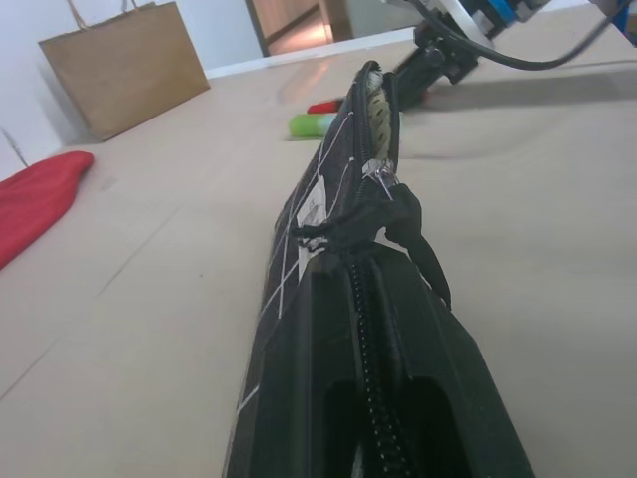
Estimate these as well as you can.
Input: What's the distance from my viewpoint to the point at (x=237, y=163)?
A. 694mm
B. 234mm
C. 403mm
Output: C.
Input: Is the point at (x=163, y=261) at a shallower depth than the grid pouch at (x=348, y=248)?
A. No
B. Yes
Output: A.
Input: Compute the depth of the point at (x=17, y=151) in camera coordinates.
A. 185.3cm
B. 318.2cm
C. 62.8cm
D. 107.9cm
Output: C.
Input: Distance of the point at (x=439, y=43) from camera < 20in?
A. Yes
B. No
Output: A.
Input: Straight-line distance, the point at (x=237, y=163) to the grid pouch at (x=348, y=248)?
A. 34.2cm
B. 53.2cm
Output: A.
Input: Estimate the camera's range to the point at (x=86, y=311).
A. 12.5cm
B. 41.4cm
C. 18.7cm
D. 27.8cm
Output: D.
